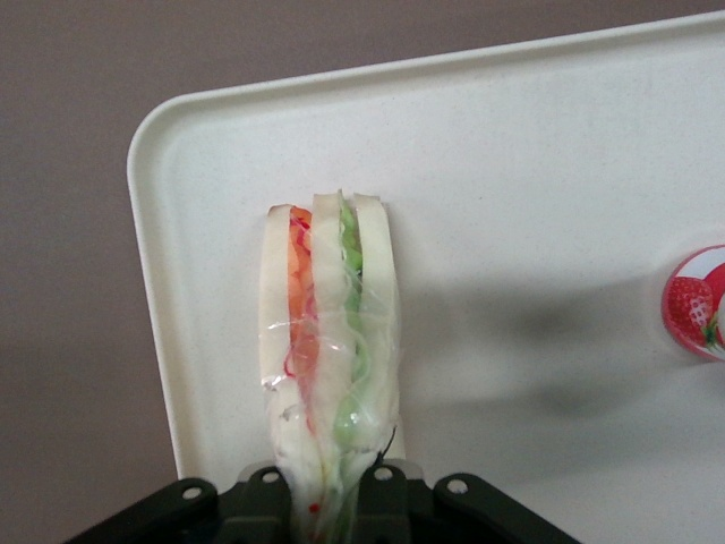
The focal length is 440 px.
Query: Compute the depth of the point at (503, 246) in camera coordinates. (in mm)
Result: About 196 mm
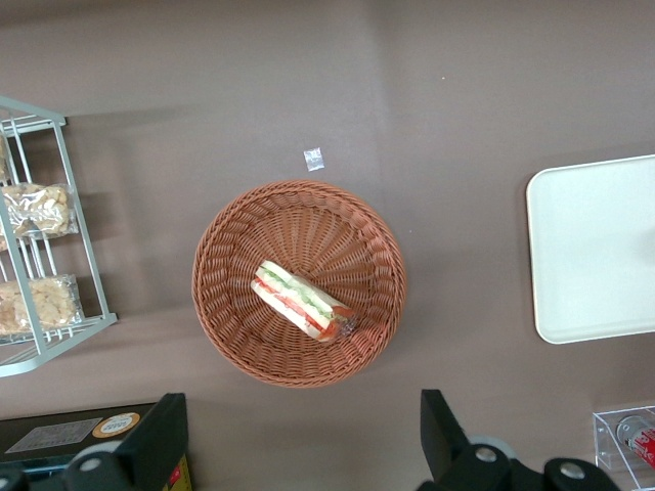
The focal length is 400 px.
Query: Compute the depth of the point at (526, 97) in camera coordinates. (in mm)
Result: About 562 mm
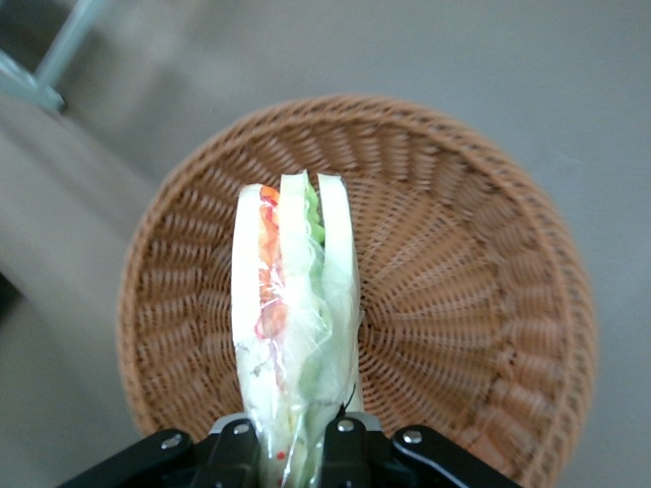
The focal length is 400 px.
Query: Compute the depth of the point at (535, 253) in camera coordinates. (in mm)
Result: About 229 mm
